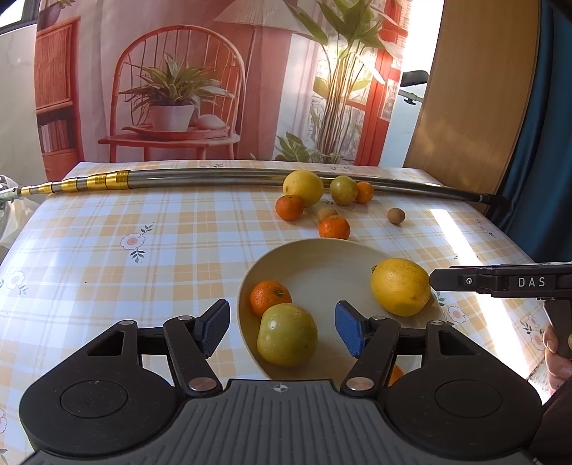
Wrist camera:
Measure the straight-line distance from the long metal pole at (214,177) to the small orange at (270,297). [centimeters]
I'd say 26.4 cm.
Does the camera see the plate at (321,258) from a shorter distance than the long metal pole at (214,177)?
Yes.
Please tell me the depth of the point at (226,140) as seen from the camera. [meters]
The depth is 0.794 m.
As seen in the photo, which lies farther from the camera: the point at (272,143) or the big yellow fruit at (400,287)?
The point at (272,143), it's more distant.
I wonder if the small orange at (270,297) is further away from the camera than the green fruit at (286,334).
Yes.
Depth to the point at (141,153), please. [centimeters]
Depth: 76.0 cm.
